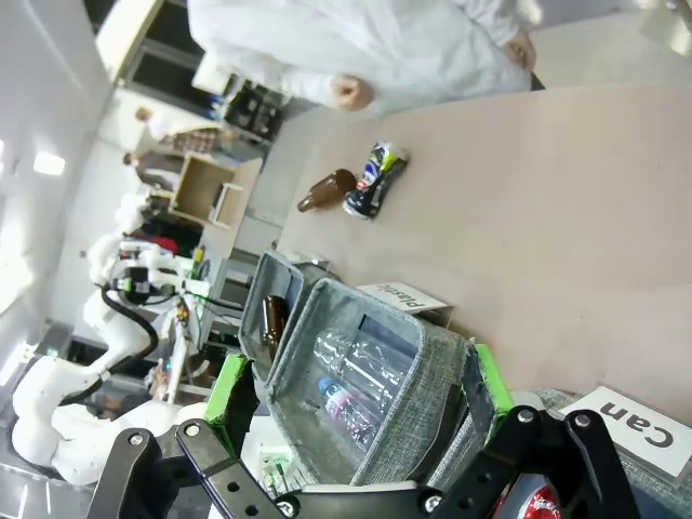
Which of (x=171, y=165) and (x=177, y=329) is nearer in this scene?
(x=177, y=329)

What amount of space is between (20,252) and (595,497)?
4.726 m

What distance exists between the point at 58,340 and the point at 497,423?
232.10 inches

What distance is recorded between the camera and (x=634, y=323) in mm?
269

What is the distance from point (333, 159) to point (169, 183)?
428.6cm

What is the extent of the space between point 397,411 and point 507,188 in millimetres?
284

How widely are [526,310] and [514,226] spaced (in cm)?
10.0

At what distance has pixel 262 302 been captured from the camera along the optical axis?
0.928 meters

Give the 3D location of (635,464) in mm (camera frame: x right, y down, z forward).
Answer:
(177, 121, 172)

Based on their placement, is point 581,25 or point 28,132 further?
point 28,132

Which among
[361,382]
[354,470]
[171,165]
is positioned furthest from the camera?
[171,165]

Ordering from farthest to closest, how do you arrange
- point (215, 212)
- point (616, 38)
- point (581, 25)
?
1. point (215, 212)
2. point (581, 25)
3. point (616, 38)

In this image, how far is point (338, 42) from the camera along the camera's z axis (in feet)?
2.004

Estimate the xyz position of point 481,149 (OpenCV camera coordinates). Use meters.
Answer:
(0.181, -0.157, 0.489)

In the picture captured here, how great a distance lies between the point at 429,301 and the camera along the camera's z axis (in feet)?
1.573

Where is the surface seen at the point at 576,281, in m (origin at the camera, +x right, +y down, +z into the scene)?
(0.220, 0.014, 0.331)

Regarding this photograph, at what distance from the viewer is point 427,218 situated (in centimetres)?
55.1

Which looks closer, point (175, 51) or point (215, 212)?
point (215, 212)

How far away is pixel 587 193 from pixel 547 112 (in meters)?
0.126

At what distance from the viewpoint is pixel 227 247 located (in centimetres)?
207.9

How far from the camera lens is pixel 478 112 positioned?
510mm

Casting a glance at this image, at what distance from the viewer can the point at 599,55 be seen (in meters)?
1.102

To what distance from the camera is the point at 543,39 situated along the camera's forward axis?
1.360 m
